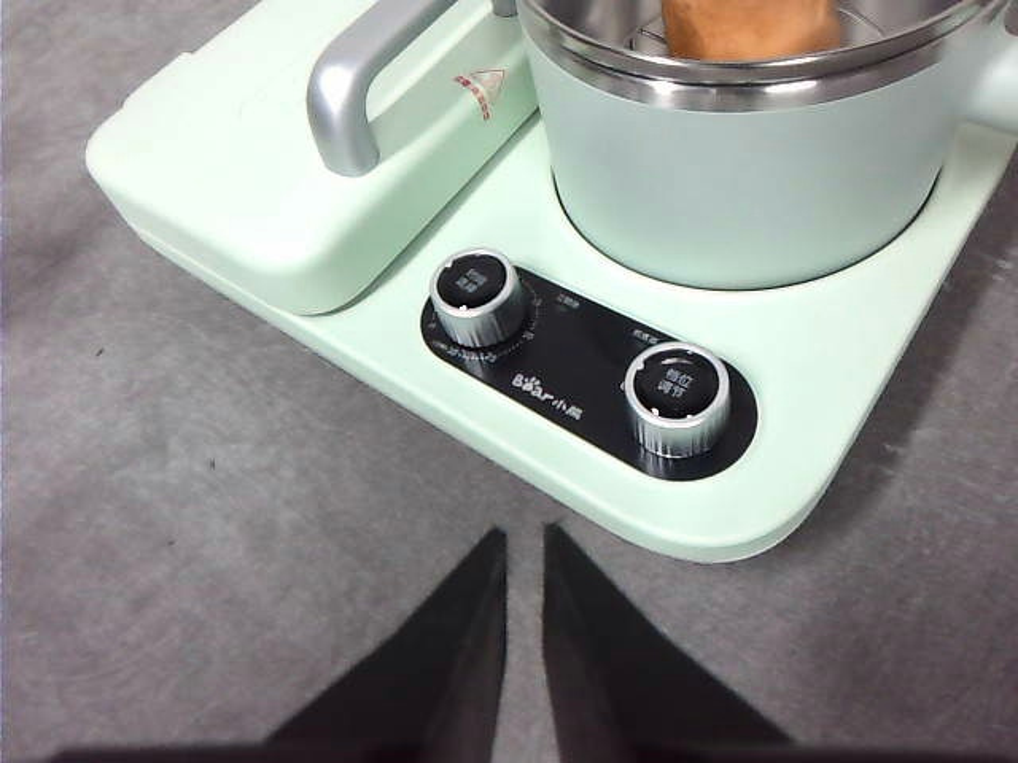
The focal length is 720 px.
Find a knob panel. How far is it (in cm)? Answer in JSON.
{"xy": [589, 366], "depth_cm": 25.6}
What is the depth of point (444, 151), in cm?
29.6
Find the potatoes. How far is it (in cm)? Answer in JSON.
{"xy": [748, 24], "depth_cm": 22.0}
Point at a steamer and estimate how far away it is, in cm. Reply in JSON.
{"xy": [764, 175], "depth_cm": 21.7}
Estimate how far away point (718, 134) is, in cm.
20.7
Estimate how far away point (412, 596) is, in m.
0.28
